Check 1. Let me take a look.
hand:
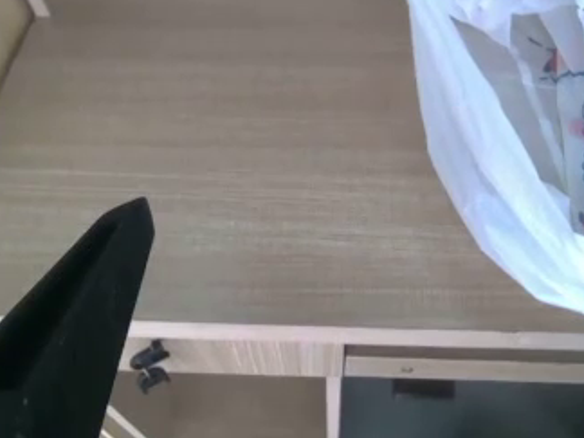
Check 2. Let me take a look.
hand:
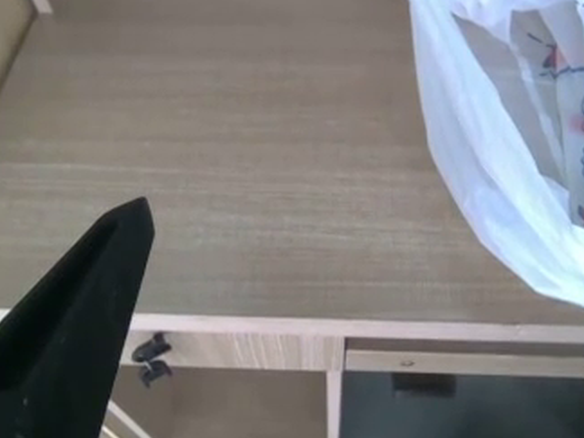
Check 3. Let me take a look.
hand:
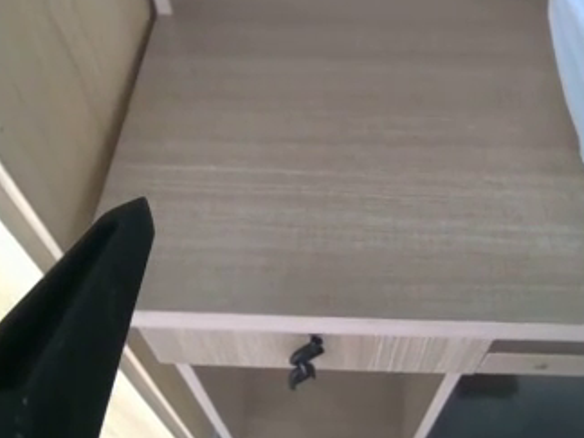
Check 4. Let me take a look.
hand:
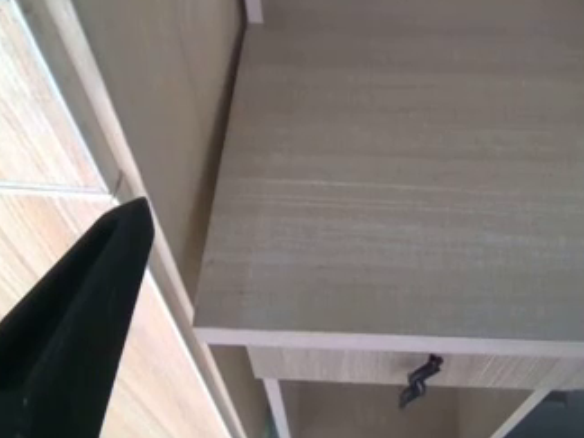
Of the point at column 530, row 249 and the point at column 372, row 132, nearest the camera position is the point at column 530, row 249.
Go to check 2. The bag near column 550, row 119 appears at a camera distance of 503mm.
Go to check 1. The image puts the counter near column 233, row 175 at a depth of 481mm.
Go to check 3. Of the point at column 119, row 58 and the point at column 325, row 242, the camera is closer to the point at column 325, row 242.
